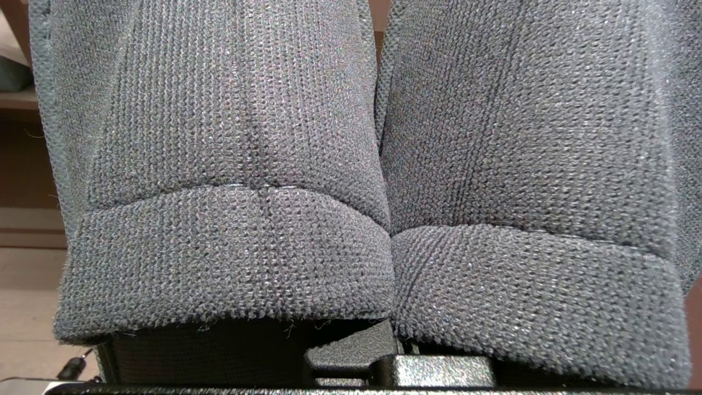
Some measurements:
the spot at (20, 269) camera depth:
87.3 centimeters.
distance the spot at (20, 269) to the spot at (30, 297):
10.3 centimeters.
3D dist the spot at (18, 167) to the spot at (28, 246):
29.5 centimeters.
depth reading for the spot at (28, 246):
90.9 centimeters.
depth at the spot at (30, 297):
82.3 centimeters.
